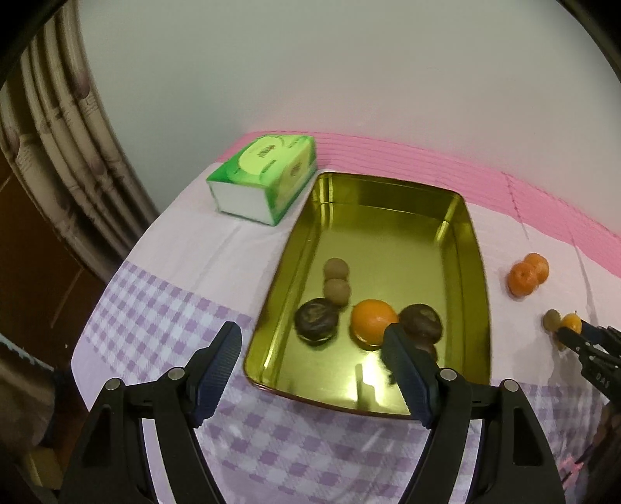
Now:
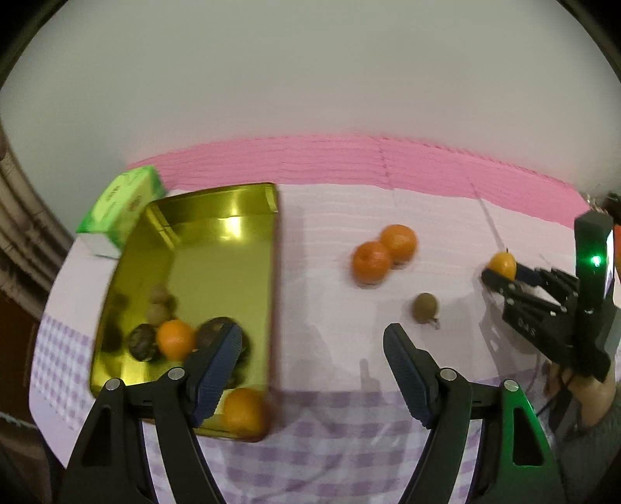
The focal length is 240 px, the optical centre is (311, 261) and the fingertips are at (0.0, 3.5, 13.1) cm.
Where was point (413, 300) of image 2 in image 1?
[543, 314]
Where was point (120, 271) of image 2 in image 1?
[295, 235]
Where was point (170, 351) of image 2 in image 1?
[372, 332]
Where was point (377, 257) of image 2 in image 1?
[531, 276]
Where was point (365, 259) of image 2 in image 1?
[522, 276]
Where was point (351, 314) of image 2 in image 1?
[507, 319]
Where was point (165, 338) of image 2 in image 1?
[366, 317]
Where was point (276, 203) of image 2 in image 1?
[458, 213]
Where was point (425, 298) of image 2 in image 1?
[553, 314]
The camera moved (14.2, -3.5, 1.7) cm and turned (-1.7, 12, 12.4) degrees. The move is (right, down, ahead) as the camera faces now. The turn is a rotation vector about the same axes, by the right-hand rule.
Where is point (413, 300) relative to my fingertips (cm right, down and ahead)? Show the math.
Match in image 1: (543, 314)
Lens distortion: too large to triangulate
Estimated depth ≈ 22.3 cm
Right of the camera ≈ 10.2 cm
Down from the camera ≈ 3.9 cm
From the fingertips = (right, down, depth) − fingertips = (10.2, 3.9, 22.3) − (0.0, 3.5, 13.1) = (10.2, 0.4, 9.2) cm
Between the fingers? no
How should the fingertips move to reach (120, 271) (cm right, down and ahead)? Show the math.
Match in image 1: (295, 235)
Lens distortion: too large to triangulate
Estimated depth ≈ 20.1 cm
Right of the camera ≈ -20.9 cm
Down from the camera ≈ 1.1 cm
From the fingertips = (right, down, depth) − fingertips = (-20.9, 1.1, 20.1) − (0.0, 3.5, 13.1) = (-20.9, -2.4, 7.0) cm
Between the fingers? no
